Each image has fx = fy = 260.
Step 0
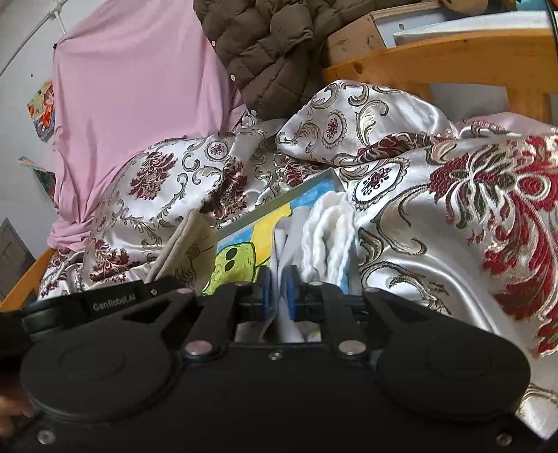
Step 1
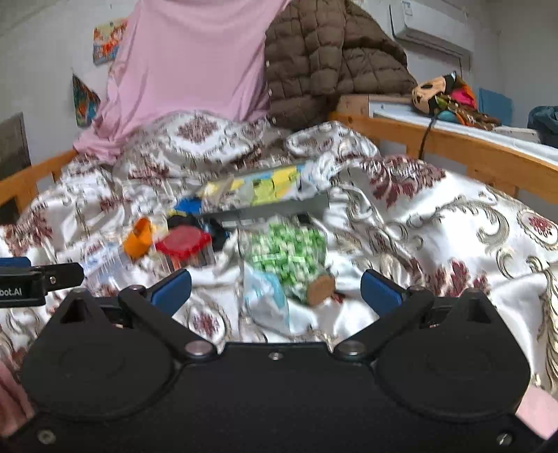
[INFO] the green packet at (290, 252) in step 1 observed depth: 38.5 cm
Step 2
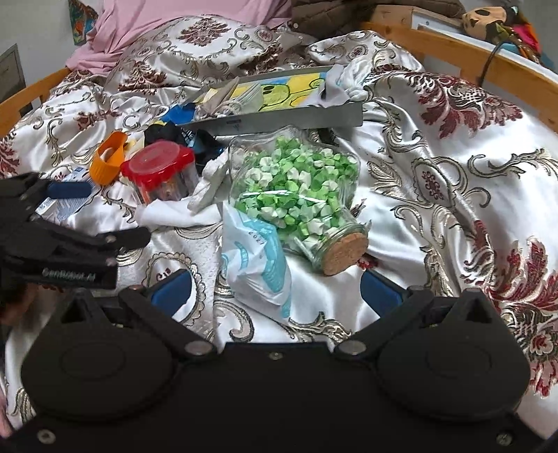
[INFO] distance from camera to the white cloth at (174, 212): 26.7 cm
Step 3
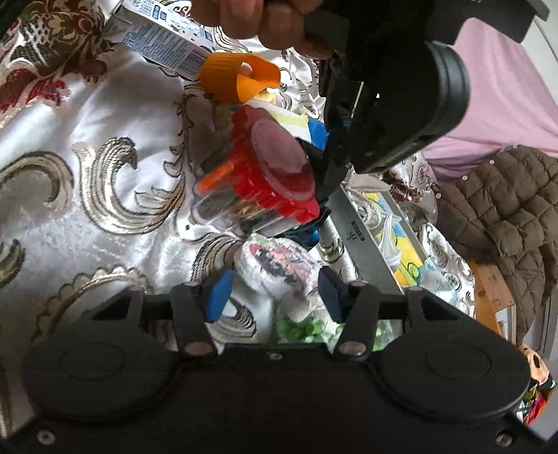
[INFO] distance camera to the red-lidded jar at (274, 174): 17.0 cm
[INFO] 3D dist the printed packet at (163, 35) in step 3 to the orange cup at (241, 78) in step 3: 8.8 cm
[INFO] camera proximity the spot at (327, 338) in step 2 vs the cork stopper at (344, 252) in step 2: the spot at (327, 338) in step 2
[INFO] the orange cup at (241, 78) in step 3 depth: 22.4 cm
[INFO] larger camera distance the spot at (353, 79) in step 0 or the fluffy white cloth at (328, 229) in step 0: the spot at (353, 79) in step 0
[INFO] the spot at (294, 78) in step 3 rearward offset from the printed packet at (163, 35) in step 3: 30.5 cm
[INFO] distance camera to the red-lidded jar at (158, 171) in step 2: 27.9 cm
